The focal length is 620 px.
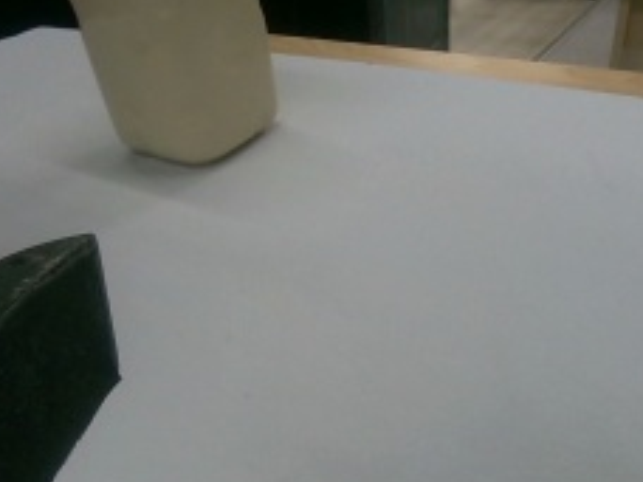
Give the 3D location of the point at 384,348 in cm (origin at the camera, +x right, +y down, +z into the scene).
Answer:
(2.4, 4.0, 22.3)

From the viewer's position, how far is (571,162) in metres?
0.32

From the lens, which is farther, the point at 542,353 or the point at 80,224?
the point at 80,224

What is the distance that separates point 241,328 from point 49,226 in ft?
0.48

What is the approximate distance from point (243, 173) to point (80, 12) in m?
0.12

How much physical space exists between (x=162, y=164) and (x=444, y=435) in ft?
0.83

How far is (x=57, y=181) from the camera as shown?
0.37 metres

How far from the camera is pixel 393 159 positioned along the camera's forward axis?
345 mm

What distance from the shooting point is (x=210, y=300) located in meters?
0.26

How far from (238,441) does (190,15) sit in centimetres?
21.5

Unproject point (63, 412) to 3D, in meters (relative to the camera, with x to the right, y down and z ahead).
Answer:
(-0.032, 0.022, 0.078)

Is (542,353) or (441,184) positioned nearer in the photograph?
(542,353)

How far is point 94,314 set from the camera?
0.09 m

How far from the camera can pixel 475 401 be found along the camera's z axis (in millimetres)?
197

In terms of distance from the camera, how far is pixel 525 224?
0.28 m

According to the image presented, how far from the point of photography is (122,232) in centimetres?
31.6

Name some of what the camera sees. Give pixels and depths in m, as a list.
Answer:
- cream cup (173, 46): 0.318 m

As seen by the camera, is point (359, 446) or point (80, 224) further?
point (80, 224)
